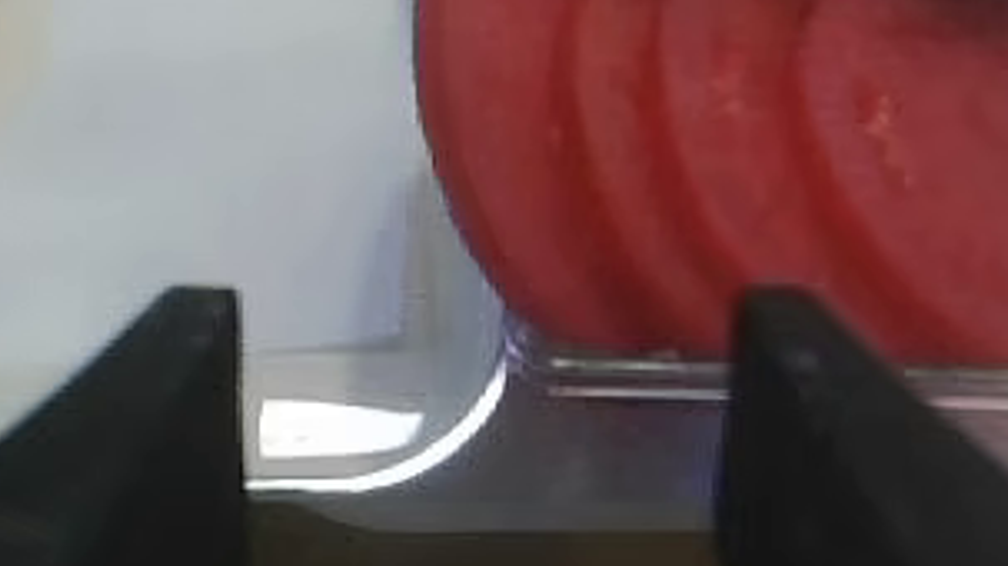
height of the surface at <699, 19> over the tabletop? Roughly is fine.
0.04 meters.
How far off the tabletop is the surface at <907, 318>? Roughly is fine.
0.03 meters.
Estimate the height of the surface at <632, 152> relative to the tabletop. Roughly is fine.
0.04 meters.
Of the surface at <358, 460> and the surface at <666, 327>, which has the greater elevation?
The surface at <666, 327>.
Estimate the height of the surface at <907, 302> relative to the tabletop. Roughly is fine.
0.03 meters.
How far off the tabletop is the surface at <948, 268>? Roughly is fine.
0.03 meters.
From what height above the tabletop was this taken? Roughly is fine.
0.28 meters.
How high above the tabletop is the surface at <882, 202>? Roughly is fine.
0.04 meters.
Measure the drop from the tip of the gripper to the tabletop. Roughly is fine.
0.16 meters.
